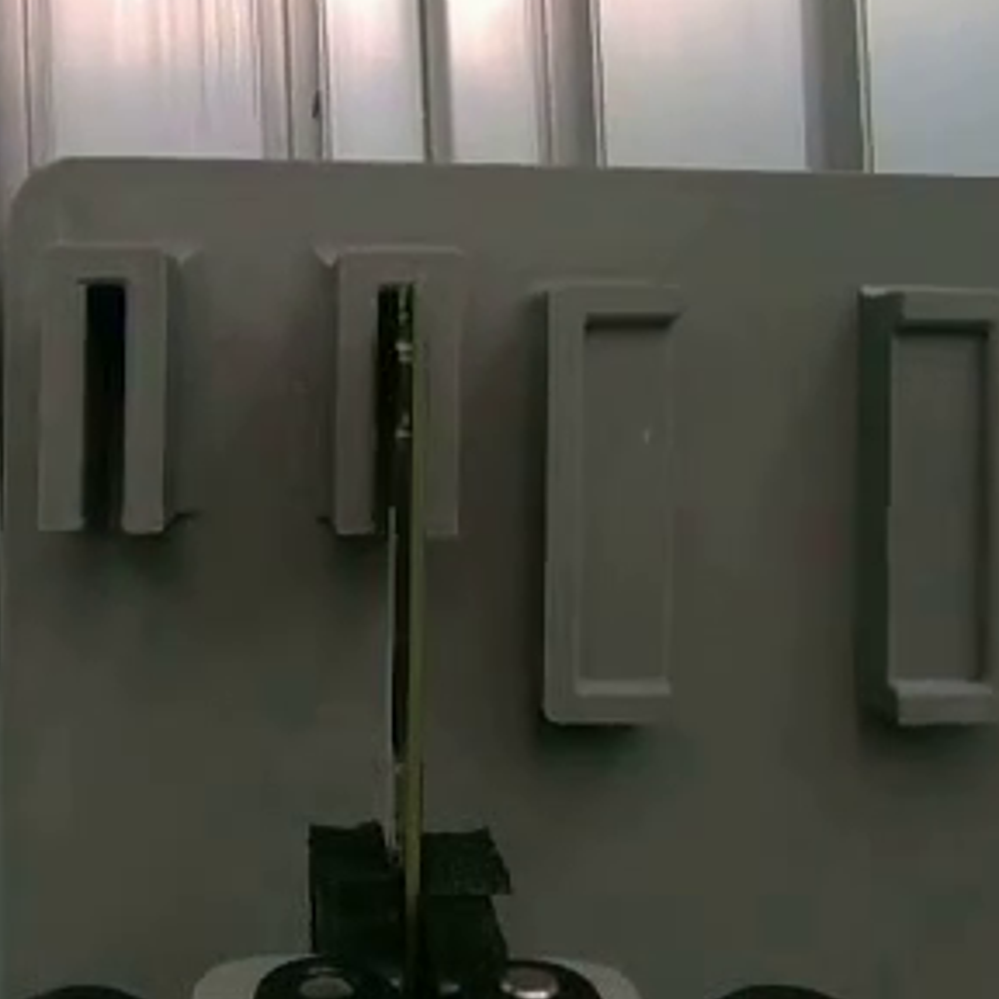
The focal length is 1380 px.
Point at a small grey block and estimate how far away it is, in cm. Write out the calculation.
Location: (945, 522)
Opposite edges: (943, 289), (943, 723)
Size in the image = 723 - 289 = 434 px
Actual size: about 5.8 cm
Distance = focal length * actual size / size in the image = 1380 * 5.8 / 434 = 18.4 cm
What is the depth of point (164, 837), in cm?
18.9
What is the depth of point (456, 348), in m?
0.17
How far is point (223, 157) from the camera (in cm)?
19.7
